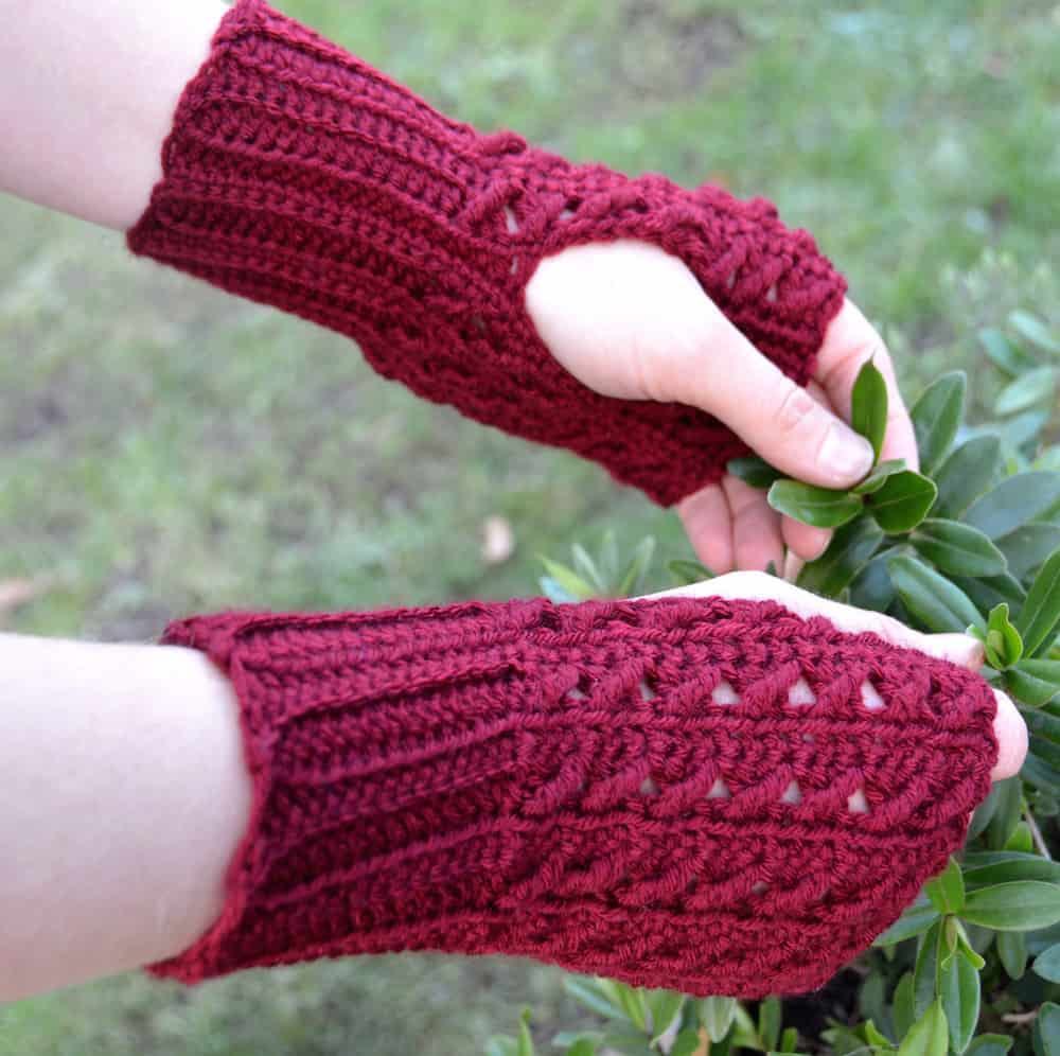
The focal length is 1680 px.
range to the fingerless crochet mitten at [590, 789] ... 0.410 m
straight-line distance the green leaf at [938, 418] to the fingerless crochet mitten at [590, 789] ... 0.164 m
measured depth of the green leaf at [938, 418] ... 0.492 m
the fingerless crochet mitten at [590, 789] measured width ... 0.089 m
